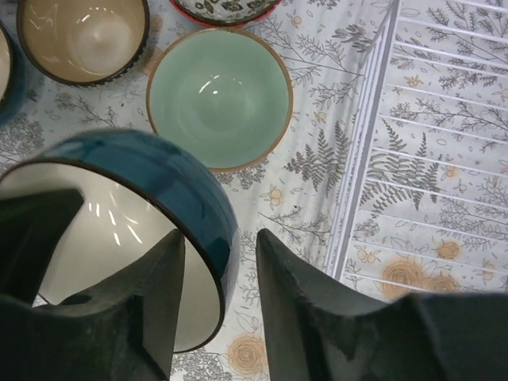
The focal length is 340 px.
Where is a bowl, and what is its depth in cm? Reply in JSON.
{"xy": [219, 95], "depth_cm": 34.1}
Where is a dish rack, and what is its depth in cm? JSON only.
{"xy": [444, 228], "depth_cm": 34.2}
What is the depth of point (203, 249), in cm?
12.1
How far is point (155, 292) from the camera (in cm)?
8.7
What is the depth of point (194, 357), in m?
0.344
